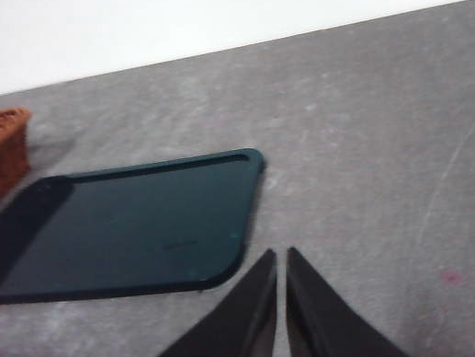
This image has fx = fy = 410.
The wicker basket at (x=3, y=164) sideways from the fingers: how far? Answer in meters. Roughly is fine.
Left 0.30m
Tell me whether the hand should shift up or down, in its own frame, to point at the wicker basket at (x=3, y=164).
Down
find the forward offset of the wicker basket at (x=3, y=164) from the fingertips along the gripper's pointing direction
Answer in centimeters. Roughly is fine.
31cm
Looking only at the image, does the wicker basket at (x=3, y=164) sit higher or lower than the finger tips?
Higher
